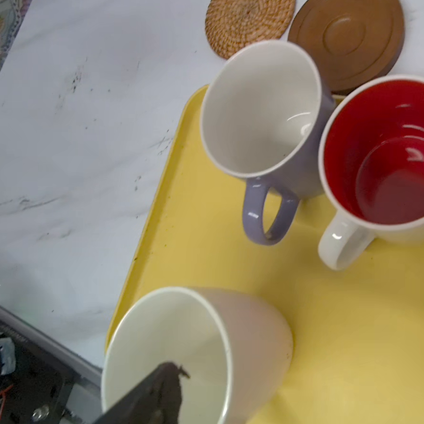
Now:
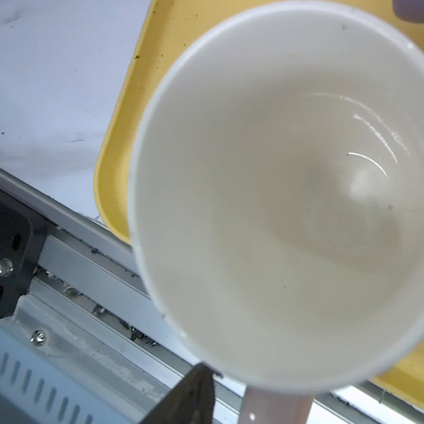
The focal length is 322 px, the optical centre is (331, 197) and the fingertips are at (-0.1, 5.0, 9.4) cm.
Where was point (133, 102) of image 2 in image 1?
[132, 289]
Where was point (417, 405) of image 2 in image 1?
out of view
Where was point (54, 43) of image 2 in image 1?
[90, 248]
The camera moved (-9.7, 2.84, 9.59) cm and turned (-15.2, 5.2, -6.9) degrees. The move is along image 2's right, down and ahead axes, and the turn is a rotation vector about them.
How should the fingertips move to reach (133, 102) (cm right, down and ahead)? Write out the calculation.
Same point in image 1: (132, 289)
Lens distortion: small, but non-square pixels can throw off triangulation
Depth by eye ≈ 19.4 cm
Right of the camera ≈ -11.9 cm
Down from the camera ≈ -5.4 cm
From the fingertips = (right, down, depth) - fingertips = (-11.9, -5.4, 19.4) - (-0.1, 5.0, 9.4) = (-11.8, -10.4, 10.0) cm
Is that point where the fingertips would close? no
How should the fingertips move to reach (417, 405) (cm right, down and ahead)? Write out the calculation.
Same point in image 1: out of view, so can't triangulate
Depth by eye ≈ 15.7 cm
Right of the camera ≈ 4.2 cm
Down from the camera ≈ 9.5 cm
From the fingertips = (right, down, depth) - fingertips = (4.2, 9.5, 15.7) - (-0.1, 5.0, 9.4) = (4.3, 4.5, 6.3) cm
Is that point where the fingertips would close? no
